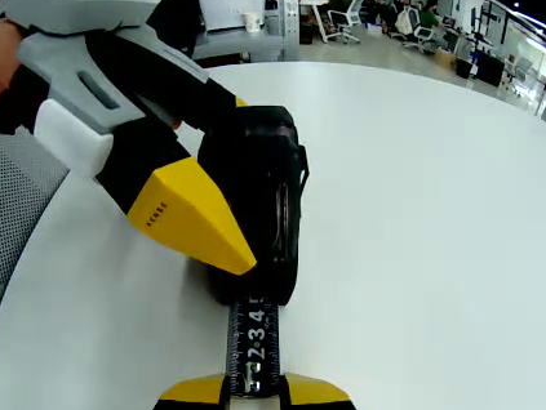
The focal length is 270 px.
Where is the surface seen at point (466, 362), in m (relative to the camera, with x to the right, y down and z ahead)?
(0.117, 0.085, 0.111)

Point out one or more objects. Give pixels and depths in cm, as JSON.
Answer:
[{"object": "blade", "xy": [253, 341], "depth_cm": 10.7}]

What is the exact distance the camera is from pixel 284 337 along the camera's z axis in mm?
130

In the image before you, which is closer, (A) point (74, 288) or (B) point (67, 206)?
(A) point (74, 288)

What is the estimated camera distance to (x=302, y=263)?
0.530 feet

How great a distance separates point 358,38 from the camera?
4.059 m

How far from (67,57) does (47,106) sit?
0.028 metres

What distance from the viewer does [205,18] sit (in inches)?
36.82

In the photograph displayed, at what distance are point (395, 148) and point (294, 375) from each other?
22.9cm

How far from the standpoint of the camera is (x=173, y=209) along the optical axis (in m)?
0.085

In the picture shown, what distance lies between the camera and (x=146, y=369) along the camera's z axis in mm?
115

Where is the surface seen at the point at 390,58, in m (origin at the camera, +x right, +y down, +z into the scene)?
(1.679, -2.129, 3.247)

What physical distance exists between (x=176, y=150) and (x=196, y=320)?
95 mm

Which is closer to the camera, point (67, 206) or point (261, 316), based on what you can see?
point (261, 316)

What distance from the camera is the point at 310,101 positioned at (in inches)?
12.67

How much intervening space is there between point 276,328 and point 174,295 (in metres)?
0.068

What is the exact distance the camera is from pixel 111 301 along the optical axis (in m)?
0.143

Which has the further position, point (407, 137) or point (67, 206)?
point (407, 137)
